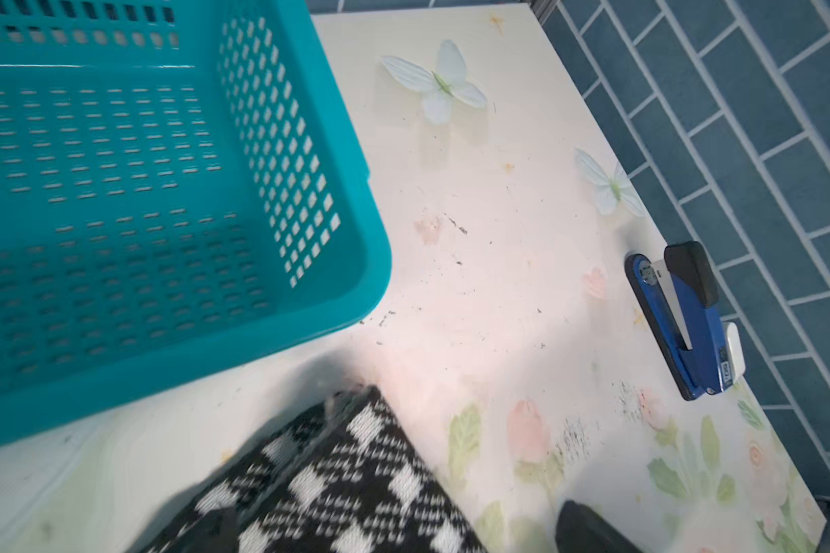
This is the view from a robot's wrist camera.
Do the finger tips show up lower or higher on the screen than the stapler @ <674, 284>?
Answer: lower
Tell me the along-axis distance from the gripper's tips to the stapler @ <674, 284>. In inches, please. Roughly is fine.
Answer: ~11 inches
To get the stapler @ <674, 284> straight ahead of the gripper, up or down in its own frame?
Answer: down
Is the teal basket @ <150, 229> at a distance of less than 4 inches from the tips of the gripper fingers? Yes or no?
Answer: no
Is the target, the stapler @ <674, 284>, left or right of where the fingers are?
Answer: right
